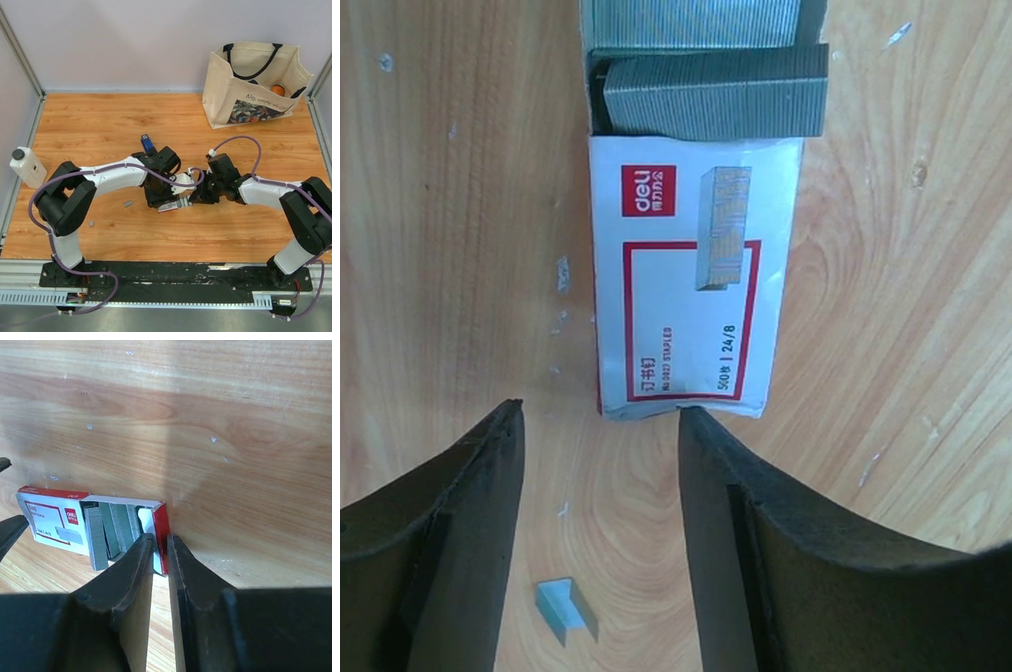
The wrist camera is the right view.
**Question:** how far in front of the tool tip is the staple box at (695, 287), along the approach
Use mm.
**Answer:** 5 mm.

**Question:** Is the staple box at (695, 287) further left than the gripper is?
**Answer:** Nope.

